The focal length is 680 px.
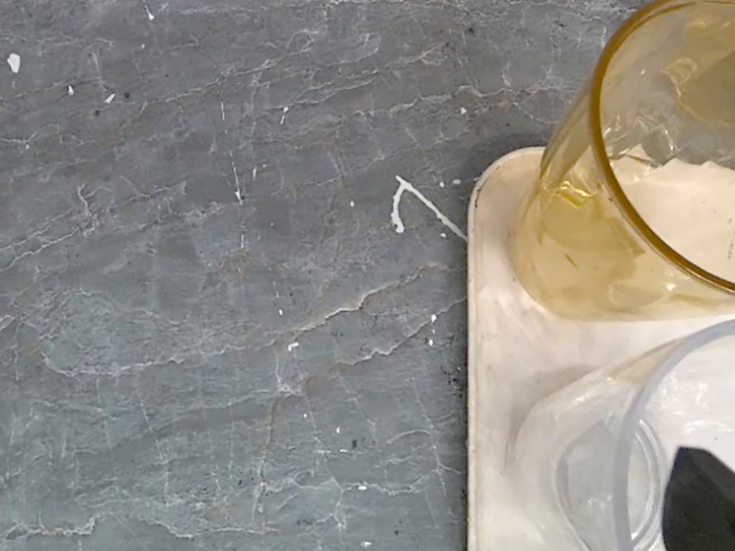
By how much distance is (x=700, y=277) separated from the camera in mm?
175

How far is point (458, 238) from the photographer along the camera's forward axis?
1.051 feet

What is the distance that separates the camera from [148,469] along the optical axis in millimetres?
298

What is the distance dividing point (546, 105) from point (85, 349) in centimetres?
23.9

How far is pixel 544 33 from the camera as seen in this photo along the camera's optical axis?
1.114 ft

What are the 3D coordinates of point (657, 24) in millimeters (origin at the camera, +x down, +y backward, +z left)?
(-67, -191, -83)

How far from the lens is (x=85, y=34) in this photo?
32.6 cm

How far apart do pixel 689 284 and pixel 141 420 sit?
0.22 m

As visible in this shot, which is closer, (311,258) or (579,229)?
(579,229)

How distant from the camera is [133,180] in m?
0.32

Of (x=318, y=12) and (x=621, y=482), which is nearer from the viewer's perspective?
(x=621, y=482)

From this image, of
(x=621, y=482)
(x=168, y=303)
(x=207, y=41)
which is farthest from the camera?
(x=207, y=41)

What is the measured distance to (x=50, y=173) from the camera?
1.031 ft

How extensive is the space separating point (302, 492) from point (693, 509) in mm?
218

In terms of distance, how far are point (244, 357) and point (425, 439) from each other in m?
0.08

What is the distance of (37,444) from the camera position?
29.7cm

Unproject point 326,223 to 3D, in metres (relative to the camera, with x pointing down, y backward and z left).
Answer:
(-0.024, -0.318, 0.019)

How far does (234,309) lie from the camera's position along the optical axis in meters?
0.31

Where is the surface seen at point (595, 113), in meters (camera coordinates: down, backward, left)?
(-0.041, -0.180, -0.060)

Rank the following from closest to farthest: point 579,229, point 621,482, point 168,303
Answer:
point 621,482 < point 579,229 < point 168,303

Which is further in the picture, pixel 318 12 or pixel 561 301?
pixel 318 12

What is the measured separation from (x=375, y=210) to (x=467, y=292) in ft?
0.18

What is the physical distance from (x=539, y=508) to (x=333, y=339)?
0.334 feet
